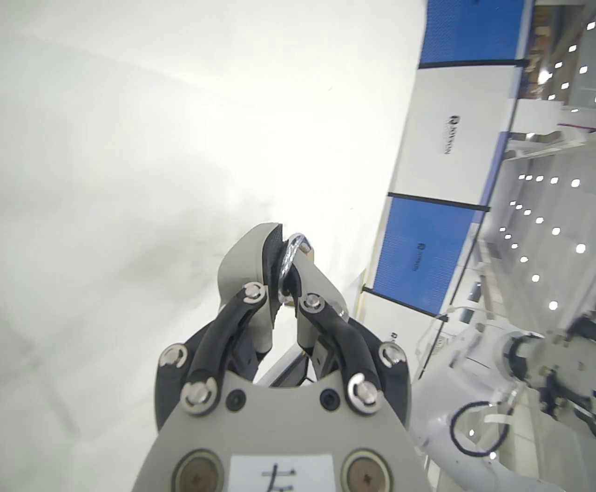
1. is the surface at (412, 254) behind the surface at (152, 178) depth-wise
Yes
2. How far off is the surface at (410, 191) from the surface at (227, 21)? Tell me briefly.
Approximately 315 centimetres.
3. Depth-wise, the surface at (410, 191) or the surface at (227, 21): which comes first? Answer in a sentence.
That would be the surface at (227, 21).
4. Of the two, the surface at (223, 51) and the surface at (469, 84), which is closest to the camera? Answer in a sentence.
It's the surface at (223, 51).
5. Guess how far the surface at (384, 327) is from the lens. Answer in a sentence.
The depth is 365 centimetres.
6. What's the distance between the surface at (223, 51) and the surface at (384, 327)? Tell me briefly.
Approximately 414 centimetres.
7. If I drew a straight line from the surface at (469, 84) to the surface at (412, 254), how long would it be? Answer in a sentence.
I'd say 196 centimetres.
